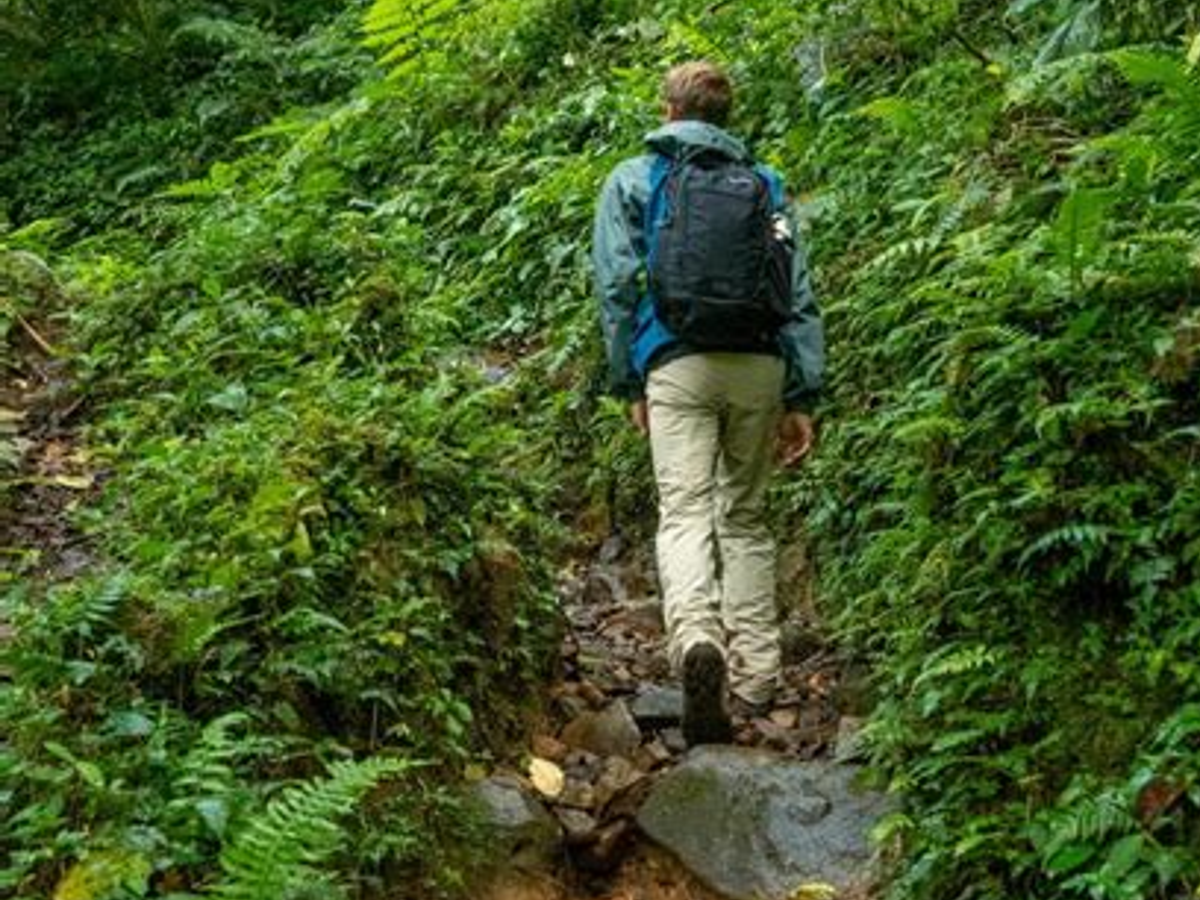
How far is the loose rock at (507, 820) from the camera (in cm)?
523.4
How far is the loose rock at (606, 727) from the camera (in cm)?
610.7
